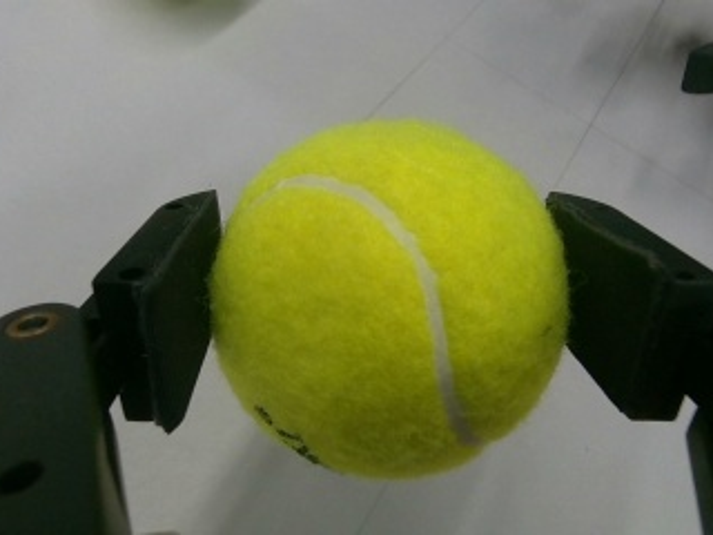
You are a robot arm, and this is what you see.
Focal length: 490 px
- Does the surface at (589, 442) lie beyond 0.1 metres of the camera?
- Yep.
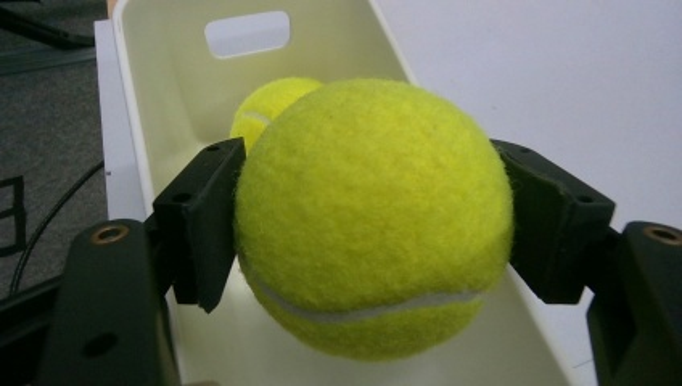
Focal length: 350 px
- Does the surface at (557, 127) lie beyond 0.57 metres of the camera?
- Nope.
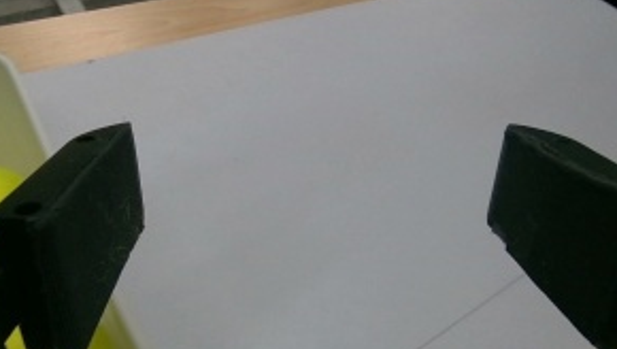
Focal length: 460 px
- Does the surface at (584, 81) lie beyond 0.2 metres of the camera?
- Yep.
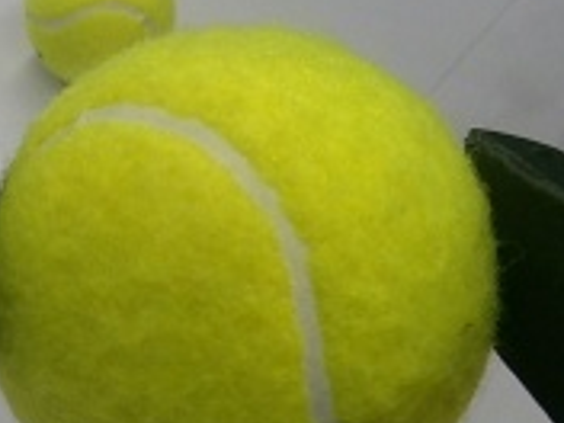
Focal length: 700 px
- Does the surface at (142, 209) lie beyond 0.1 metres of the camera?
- Nope.
